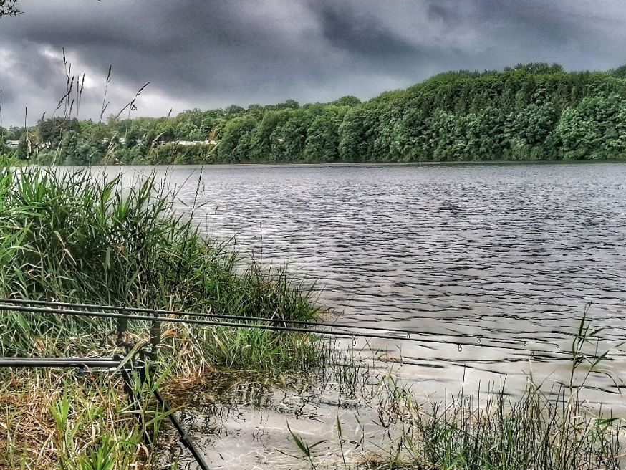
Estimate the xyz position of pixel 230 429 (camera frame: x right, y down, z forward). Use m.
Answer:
(-0.75, 1.76, 5.96)

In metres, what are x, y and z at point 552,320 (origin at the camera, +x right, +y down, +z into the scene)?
(4.13, 1.48, 11.85)

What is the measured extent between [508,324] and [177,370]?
6699 millimetres

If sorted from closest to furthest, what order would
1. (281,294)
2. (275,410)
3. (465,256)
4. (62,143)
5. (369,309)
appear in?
(275,410)
(62,143)
(281,294)
(369,309)
(465,256)

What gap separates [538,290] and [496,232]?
36.1ft

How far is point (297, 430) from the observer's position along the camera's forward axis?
19.9 feet

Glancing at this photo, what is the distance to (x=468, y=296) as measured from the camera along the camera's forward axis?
14.0 meters

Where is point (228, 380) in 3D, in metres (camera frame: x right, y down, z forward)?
(-0.95, 1.61, 7.29)

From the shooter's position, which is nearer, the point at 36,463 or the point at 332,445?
the point at 36,463

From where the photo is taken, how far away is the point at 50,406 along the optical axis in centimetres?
433

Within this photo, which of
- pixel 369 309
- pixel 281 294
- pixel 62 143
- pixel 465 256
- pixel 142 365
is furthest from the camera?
pixel 465 256

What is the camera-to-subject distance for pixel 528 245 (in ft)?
72.1

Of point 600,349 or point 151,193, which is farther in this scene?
point 600,349

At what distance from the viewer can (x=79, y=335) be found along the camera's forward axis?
6026mm

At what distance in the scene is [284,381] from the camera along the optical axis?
24.6ft

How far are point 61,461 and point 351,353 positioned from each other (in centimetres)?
536

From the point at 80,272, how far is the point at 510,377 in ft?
17.4

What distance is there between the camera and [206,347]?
756cm

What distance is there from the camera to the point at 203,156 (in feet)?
28.7

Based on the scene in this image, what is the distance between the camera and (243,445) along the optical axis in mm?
5599

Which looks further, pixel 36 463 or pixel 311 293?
pixel 311 293

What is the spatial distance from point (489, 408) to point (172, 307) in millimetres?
3566

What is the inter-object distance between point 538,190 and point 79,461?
4779 cm
